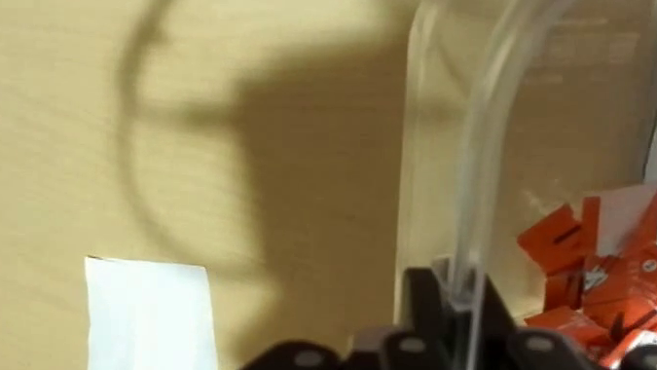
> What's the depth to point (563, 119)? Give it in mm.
394 mm
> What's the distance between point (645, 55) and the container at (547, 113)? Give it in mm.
55 mm
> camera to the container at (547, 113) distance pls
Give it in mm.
397 mm
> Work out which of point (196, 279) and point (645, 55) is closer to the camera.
Point (645, 55)
